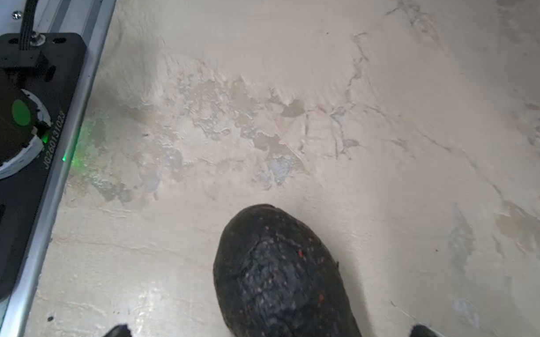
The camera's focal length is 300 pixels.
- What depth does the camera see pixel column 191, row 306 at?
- 16.5 cm
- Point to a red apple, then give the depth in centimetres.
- red apple not visible
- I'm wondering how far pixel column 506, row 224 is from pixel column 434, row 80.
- 11.7 cm
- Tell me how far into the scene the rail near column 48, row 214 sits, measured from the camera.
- 18.9 cm
